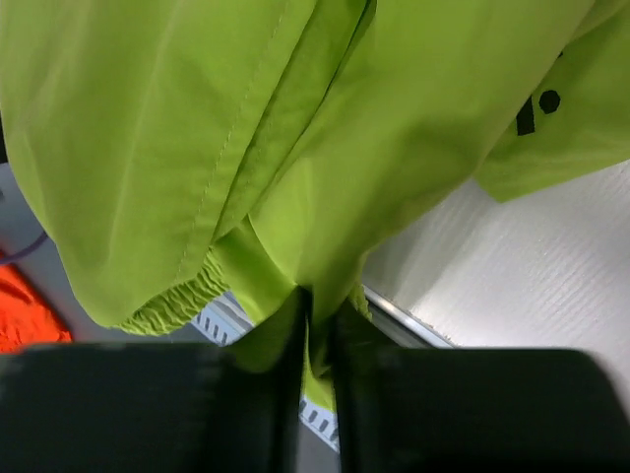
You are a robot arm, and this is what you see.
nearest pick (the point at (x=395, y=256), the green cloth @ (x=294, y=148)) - The green cloth @ (x=294, y=148).
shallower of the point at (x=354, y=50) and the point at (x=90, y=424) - The point at (x=90, y=424).
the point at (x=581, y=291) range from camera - 0.182 m.
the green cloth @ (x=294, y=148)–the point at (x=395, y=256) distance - 0.107 m.
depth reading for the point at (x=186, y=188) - 0.167 m.
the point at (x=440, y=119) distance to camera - 0.131 m.
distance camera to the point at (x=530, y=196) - 0.179 m.
